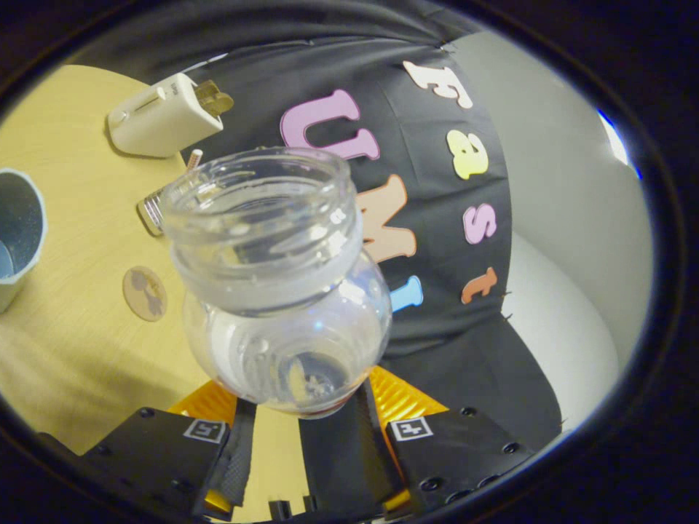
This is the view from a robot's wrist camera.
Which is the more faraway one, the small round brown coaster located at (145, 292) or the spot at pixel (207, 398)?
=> the small round brown coaster located at (145, 292)
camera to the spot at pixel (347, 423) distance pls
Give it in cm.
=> 84.6 centimetres
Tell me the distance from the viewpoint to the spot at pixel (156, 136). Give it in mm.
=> 246 millimetres
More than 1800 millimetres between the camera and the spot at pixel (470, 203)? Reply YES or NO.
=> NO
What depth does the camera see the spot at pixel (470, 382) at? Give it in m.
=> 0.965 metres
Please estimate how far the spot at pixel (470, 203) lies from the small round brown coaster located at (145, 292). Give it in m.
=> 1.219 metres
